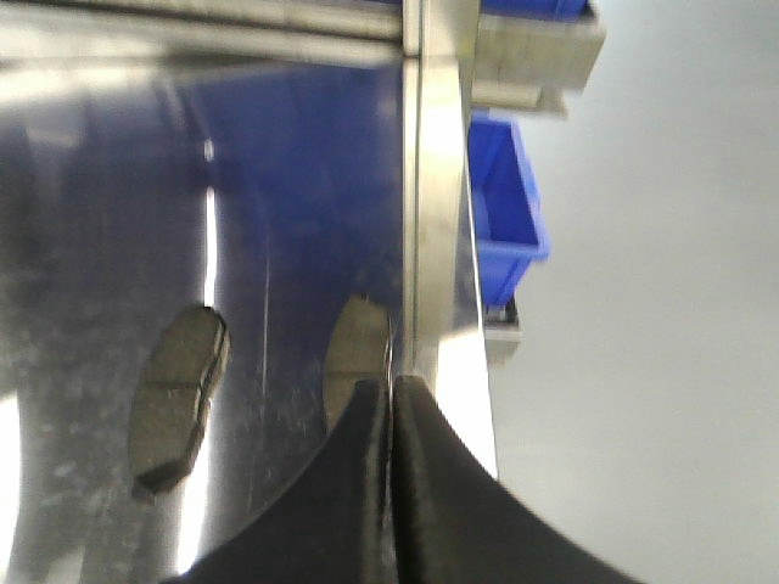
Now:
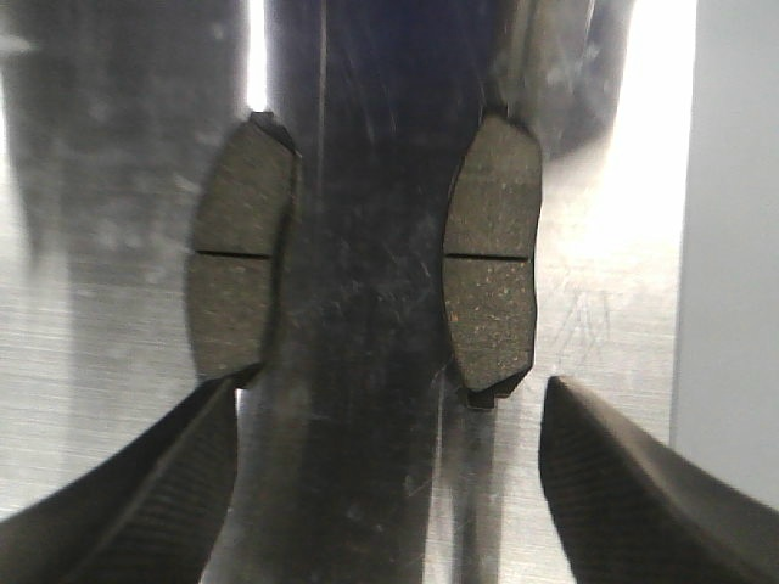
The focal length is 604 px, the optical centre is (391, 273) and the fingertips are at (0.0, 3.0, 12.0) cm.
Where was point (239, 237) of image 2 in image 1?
[177, 372]
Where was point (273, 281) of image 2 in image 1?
[199, 404]
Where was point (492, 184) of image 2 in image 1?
[355, 332]
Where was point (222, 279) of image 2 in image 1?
[160, 400]
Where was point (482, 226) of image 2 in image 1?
[349, 356]
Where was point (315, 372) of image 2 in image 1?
[223, 474]
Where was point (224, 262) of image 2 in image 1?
[164, 389]
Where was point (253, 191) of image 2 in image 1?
[192, 344]
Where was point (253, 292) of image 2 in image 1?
[183, 408]
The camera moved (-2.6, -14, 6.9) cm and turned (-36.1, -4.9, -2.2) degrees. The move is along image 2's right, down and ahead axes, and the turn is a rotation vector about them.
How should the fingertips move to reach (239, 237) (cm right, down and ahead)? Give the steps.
In image 1: (177, 372)
Lens distortion: small
With the camera's turn undone = (177, 372) rotated by (36.1, 4.9, 2.2) degrees = (219, -38)
Shift in y = -38 - 237 = -275 px
Pixels from centre = -38 - 273 = -311 px
Depth = (focal length × move down - pixels from centre × move ahead) / shift = (604 × (-14) - (-311) × 6.9) / (-275) = (-8456 - (-2145.9)) / (-275) = -6310.1 / (-275) = 22.9 cm
Right of the camera = (x - centre x) × depth / focal length = (239 - 391) × 22.9 / 604 = -5.8 cm
Down from the camera = (y - centre y) × depth / focal length = (237 - 273) × 22.9 / 604 = -1.4 cm
Offset = (right, down, depth) - fingertips = (-5.8, -1.4, 22.9) - (0.0, 3.0, 12.0) = (-5.8, -4.4, 10.9) cm
If I closed now, would that point be between the fingertips? no
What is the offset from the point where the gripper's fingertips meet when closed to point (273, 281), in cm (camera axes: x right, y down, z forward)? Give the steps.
In image 1: (199, 404)
Lens distortion: small
With the camera's turn undone = (199, 404) rotated by (36.1, 4.9, 2.2) degrees = (247, 0)
Shift in y = 0 - 281 = -281 px
Pixels from centre = 0 - 273 = -273 px
Depth = (focal length × move down - pixels from centre × move ahead) / shift = (604 × (-14) - (-273) × 6.9) / (-281) = (-8456 - (-1883.7)) / (-281) = -6572.3 / (-281) = 23.4 cm
Right of the camera = (x - centre x) × depth / focal length = (273 - 391) × 23.4 / 604 = -4.6 cm
Down from the camera = (y - centre y) × depth / focal length = (281 - 273) × 23.4 / 604 = 0.3 cm
Offset = (right, down, depth) - fingertips = (-4.6, 0.3, 23.4) - (0.0, 3.0, 12.0) = (-4.6, -2.7, 11.4) cm
If I closed now, would that point be between the fingertips? no
